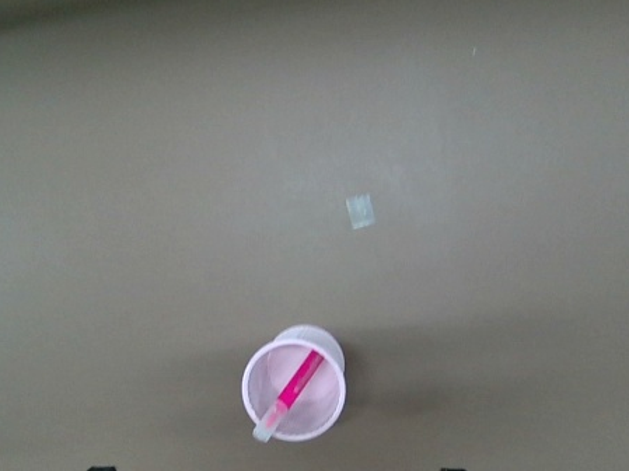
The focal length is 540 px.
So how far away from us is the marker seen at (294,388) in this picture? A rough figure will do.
The depth is 19 inches.
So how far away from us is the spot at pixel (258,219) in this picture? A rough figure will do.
The depth is 22 inches.
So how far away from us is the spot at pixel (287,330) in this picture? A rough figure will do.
The depth is 22 inches.
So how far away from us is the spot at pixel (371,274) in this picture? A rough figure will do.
The depth is 21 inches.
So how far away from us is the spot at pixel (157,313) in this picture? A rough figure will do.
The depth is 22 inches.
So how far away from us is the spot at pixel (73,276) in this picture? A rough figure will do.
The depth is 23 inches.
